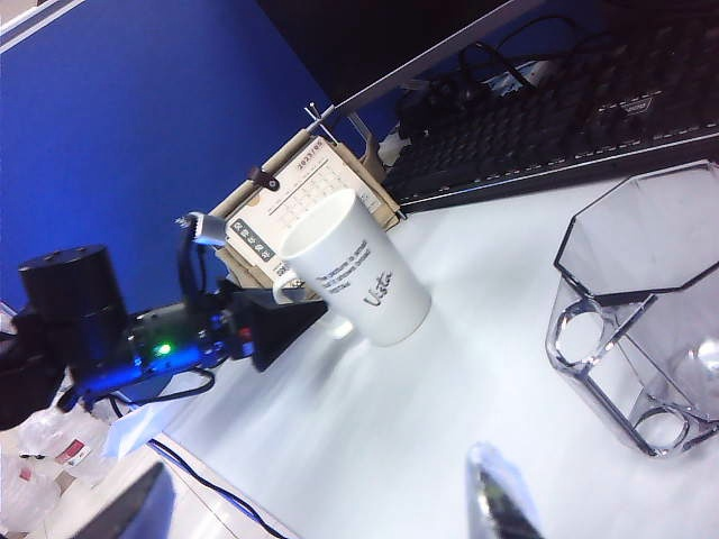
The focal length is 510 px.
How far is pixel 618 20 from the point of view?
48.5 cm

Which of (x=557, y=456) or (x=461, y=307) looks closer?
(x=557, y=456)

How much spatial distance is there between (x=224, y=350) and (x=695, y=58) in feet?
1.376

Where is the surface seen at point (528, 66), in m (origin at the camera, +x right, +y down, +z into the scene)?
(0.199, -0.247, 0.630)

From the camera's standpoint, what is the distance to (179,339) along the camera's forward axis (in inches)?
15.77

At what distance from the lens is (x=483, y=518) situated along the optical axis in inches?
3.54

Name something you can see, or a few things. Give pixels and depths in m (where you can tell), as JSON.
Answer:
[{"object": "white ceramic cup", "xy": [361, 281], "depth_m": 0.407}, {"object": "transparent plastic cup", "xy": [640, 304]}]

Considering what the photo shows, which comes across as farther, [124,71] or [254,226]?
[124,71]

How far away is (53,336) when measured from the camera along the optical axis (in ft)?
1.202

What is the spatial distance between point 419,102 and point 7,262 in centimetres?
55.0

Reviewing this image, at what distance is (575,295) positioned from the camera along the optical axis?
20.9cm

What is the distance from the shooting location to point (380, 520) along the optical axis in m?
0.318

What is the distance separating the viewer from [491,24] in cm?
46.9

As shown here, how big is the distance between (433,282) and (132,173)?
463 mm

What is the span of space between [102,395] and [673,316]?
38.3 centimetres

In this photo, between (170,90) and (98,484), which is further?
(98,484)

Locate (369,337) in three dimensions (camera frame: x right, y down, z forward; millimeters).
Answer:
(3, 61, 445)

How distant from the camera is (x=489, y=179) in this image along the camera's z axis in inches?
19.98
